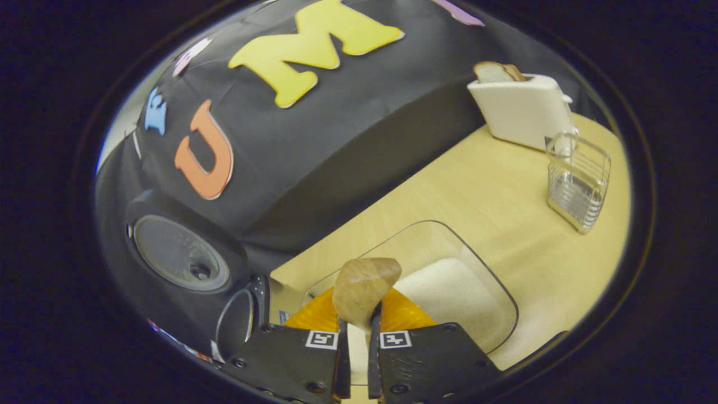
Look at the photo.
[request] Depth-wise, the spot at column 439, row 169 or the spot at column 296, row 243: which comes first?
[reply] The spot at column 439, row 169.
[request] Does the spot at column 388, row 196 appear deeper in the image than the spot at column 494, row 249? Answer yes or no.
[reply] Yes.
[request] Which of the spot at column 330, row 223 and the spot at column 379, row 189 is at the greater distance from the camera?
[reply] The spot at column 330, row 223.
[request] i need the depth for the spot at column 484, row 210
[millimeters]
[reply] 266 mm.
[request] How far from the spot at column 484, row 210 is the spot at column 296, row 243? [millimeters]
[reply] 577 mm.
